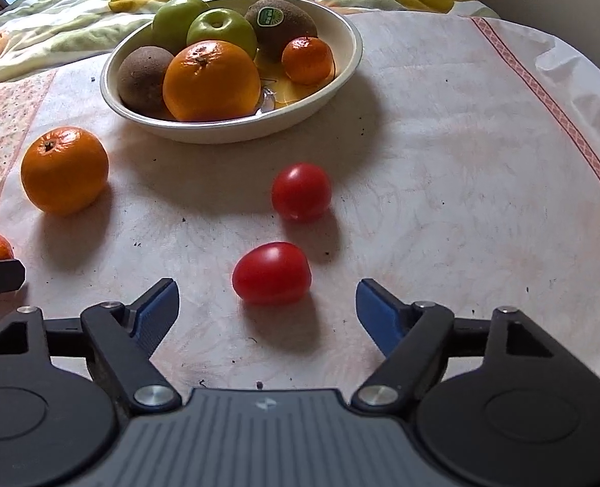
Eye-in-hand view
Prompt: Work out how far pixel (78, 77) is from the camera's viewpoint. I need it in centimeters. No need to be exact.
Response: Around 30 centimeters.

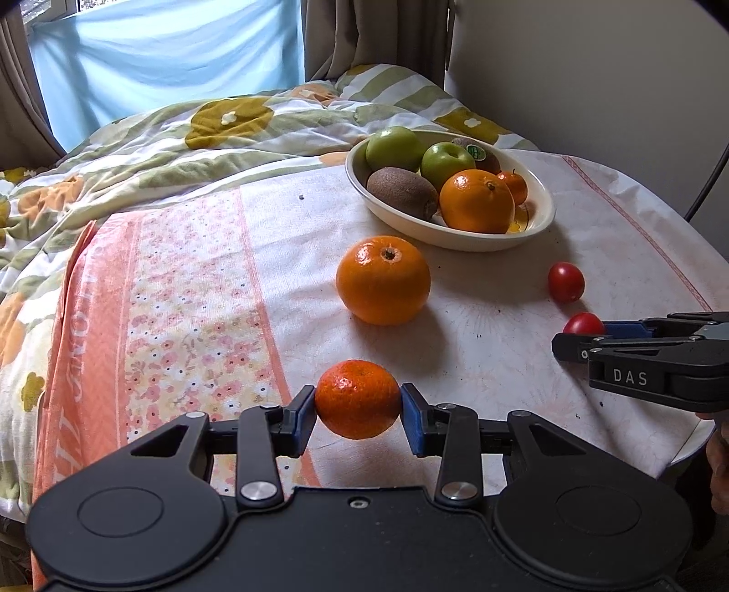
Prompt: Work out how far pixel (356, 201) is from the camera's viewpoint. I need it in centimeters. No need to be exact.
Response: Around 30 centimeters.

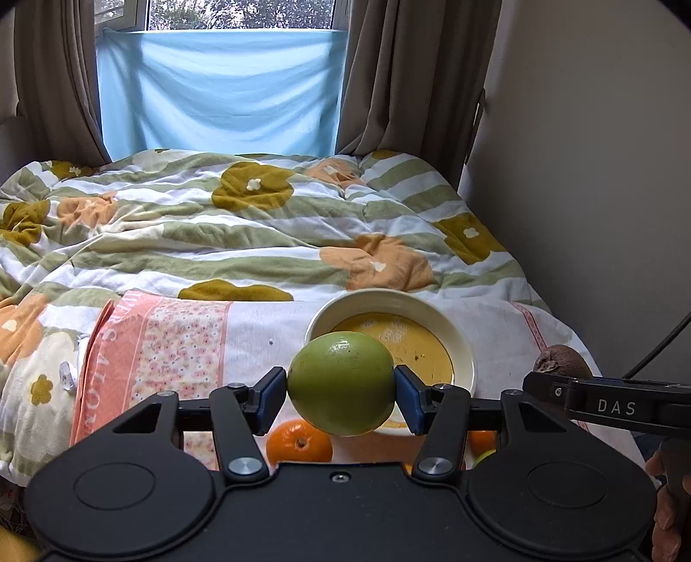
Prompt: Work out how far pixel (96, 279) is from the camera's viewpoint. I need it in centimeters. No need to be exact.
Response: Around 65 centimeters.

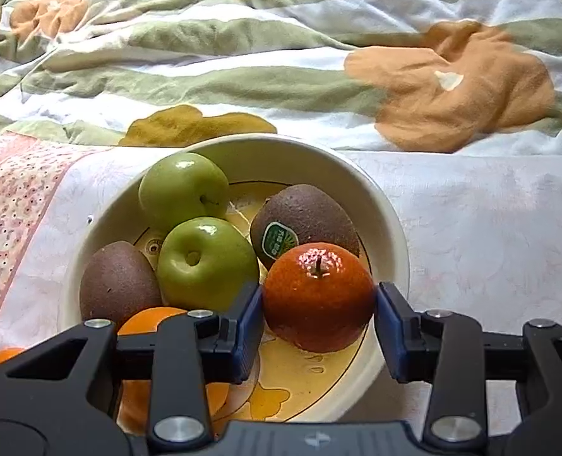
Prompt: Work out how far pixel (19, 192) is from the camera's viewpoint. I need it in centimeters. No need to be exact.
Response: Around 38 centimeters.

